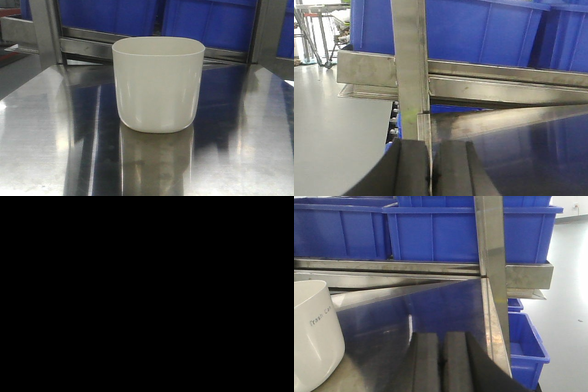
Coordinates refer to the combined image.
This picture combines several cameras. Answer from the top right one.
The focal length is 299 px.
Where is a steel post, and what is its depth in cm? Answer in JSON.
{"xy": [409, 54], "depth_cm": 57.3}
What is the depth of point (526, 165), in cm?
39.5
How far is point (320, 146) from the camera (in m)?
1.896
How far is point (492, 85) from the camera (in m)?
0.610
